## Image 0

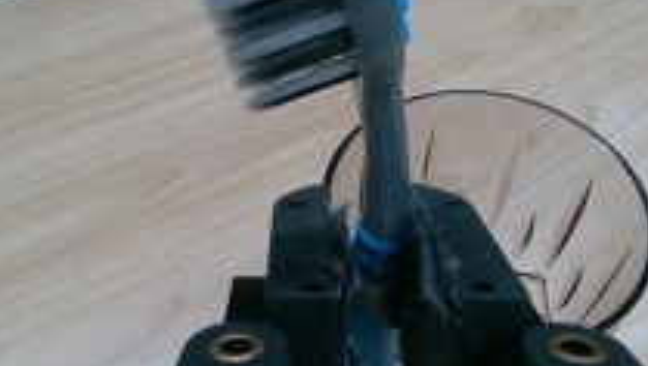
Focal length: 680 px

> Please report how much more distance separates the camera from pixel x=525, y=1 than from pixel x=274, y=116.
It's 5.8 cm farther away.
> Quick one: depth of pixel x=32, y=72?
I'd say 34.2 cm.
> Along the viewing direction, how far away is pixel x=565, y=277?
It's roughly 20.4 cm from the lens.
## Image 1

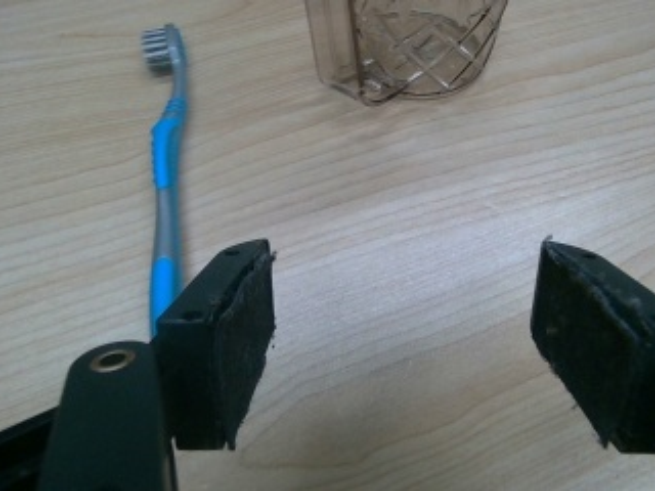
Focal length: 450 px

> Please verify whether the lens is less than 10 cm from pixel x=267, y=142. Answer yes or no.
no
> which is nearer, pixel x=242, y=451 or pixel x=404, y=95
The nearer one is pixel x=242, y=451.
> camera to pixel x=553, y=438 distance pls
Looks like 12.5 cm.
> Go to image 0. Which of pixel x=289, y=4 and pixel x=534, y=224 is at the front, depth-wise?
Pixel x=289, y=4, by the look of it.
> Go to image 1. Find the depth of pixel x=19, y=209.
I'd estimate 18.0 cm.
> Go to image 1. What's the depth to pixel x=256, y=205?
Around 17.5 cm.
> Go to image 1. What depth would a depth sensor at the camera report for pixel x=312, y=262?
Looks like 16.0 cm.
